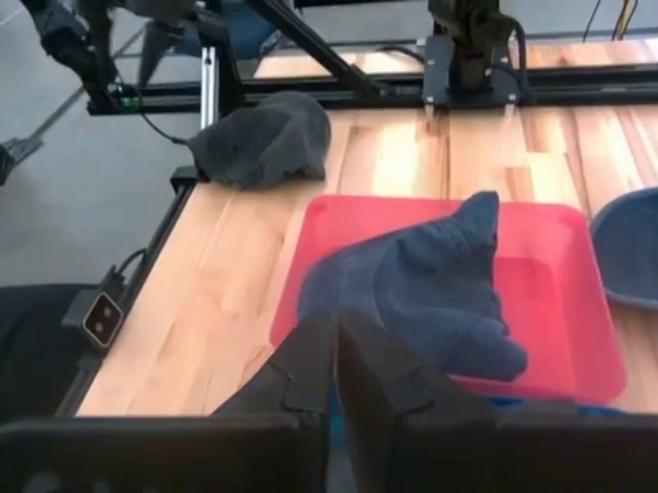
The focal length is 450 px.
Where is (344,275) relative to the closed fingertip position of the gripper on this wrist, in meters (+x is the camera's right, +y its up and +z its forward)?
(0.012, -0.008, 0.305)

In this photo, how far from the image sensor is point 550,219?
0.440 m

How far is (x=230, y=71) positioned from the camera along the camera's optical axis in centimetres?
67.0

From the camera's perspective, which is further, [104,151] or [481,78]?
[104,151]

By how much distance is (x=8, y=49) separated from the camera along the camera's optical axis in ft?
10.188

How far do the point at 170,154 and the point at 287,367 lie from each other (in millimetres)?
2120

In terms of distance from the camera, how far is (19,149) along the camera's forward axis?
2.161 m

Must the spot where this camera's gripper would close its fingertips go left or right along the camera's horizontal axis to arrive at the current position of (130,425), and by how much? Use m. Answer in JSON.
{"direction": "left", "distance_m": 0.017}

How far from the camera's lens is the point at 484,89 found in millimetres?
641

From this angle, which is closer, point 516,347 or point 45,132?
point 516,347

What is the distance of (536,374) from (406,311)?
12.4 centimetres

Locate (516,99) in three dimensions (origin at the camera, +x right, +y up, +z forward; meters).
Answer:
(0.254, 0.201, 0.626)

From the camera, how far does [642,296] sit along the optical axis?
417 millimetres

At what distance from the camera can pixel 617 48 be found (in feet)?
2.300

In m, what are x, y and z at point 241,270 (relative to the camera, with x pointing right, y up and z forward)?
(-0.099, -0.027, 0.493)

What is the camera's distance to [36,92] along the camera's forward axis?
8.539ft

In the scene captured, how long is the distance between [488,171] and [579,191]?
0.326 ft

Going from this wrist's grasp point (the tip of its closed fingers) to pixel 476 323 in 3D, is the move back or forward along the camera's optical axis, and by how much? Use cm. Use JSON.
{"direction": "forward", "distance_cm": 23.8}

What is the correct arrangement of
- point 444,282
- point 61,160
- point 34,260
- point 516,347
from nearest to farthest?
point 516,347 < point 444,282 < point 34,260 < point 61,160

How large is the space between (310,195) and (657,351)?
0.378 metres

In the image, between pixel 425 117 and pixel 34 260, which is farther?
pixel 34 260

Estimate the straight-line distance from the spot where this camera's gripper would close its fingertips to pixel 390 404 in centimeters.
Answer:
4.4

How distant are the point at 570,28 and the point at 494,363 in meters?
2.638

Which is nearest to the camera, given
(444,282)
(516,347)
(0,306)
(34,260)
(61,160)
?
(516,347)

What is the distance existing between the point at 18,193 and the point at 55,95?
923mm

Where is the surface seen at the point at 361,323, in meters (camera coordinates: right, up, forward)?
(0.007, -0.016, 0.093)

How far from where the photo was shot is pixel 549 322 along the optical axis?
0.415m
